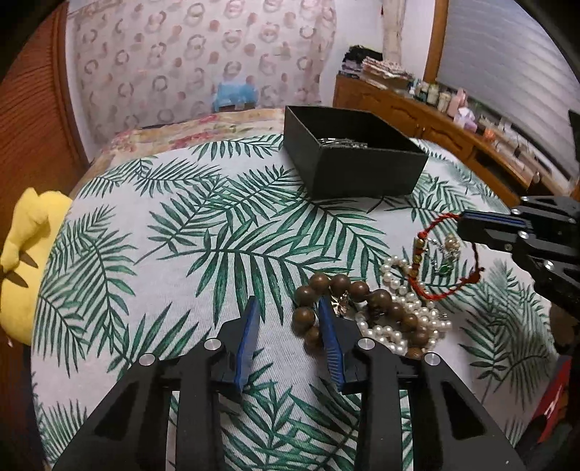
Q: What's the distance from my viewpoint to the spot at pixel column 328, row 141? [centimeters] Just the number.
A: 27.0
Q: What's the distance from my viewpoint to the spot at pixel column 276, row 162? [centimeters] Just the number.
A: 24.8
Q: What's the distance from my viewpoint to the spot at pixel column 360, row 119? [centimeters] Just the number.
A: 26.4
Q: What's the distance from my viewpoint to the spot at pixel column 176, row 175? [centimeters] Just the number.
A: 22.3
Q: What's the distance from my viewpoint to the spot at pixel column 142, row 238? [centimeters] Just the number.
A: 16.2
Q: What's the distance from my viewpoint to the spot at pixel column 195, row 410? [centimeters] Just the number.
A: 4.5
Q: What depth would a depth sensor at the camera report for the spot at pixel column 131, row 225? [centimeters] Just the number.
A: 17.1
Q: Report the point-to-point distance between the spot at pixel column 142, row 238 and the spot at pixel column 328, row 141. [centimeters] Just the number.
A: 24.8
